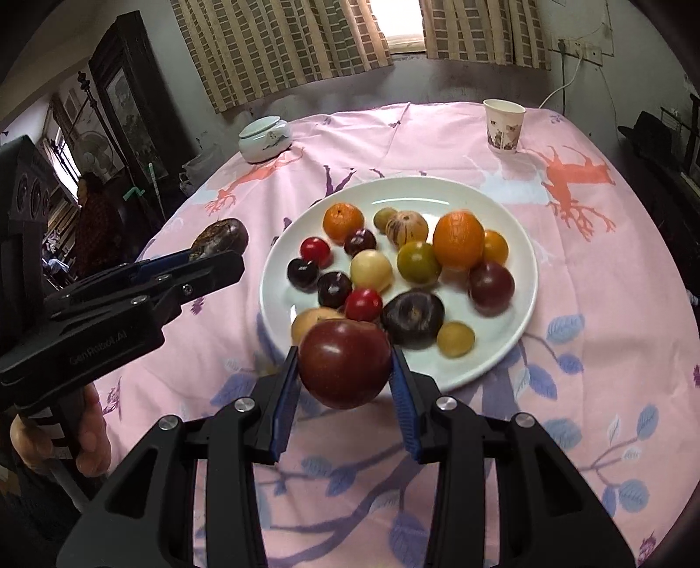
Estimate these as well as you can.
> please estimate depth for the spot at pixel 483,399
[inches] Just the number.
6.4
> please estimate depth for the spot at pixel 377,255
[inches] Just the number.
8.9
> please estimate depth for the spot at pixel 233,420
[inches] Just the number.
2.6
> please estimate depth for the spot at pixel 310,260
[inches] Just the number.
10.4
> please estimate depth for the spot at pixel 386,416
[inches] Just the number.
7.0
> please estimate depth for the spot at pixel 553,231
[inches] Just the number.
9.0
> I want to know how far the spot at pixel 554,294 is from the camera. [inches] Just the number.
7.4
